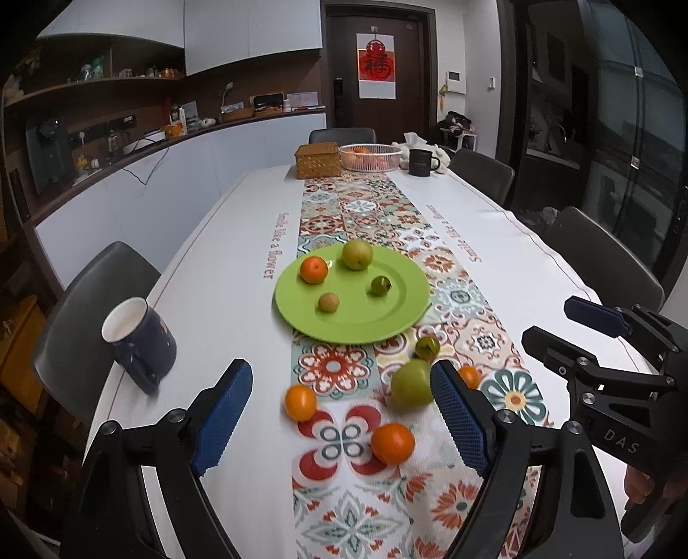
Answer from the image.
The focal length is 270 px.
If a crop mistakenly cut the blue mug at column 144, row 344 out of the photo, which half was kept, left or right?
right
If the hand sits mid-frame, which side of it, right or left, has more room to spare because of the blue mug at column 144, row 344?
right
